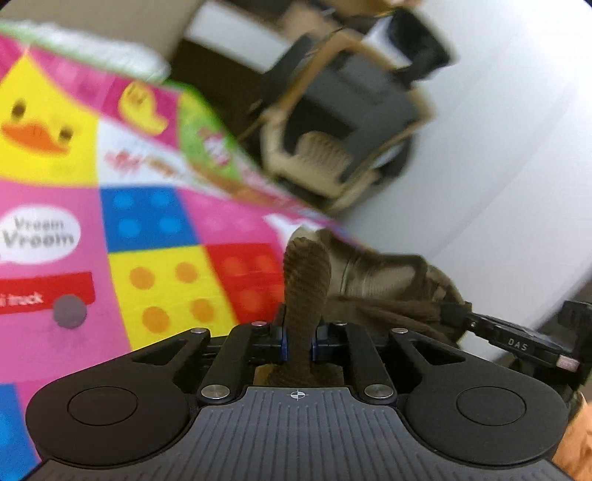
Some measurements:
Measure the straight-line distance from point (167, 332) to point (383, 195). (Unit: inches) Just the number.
41.2

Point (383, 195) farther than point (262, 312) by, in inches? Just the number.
33.2

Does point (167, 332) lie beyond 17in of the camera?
No

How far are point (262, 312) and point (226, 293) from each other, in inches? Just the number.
1.5

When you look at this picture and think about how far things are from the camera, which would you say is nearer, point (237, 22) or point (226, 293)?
point (226, 293)

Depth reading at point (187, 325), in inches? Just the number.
7.7

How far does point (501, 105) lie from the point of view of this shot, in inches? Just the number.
27.2

